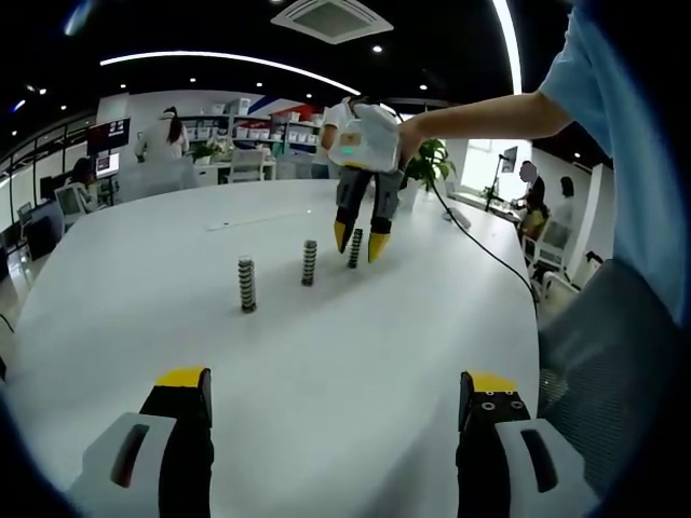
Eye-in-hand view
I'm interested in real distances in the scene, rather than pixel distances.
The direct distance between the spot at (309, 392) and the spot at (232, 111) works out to 6.232 metres.
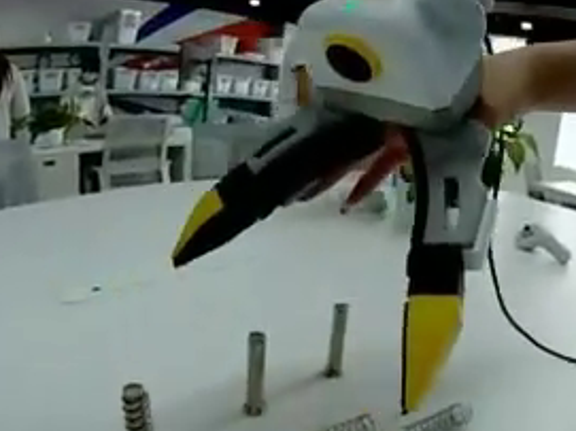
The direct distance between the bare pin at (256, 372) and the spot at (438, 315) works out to 0.148 metres.
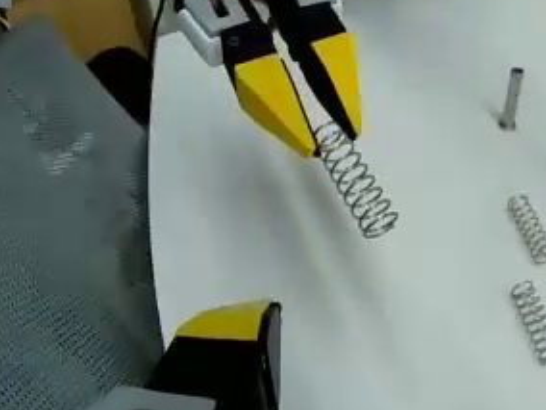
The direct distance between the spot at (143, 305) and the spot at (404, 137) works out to 0.250 metres.
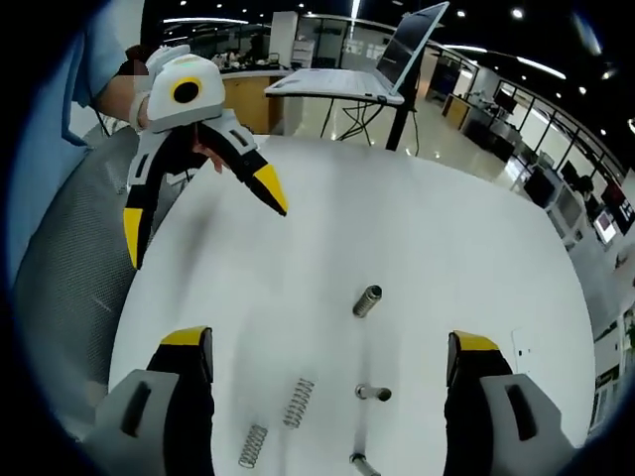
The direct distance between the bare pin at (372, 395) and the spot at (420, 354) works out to 0.095 metres.
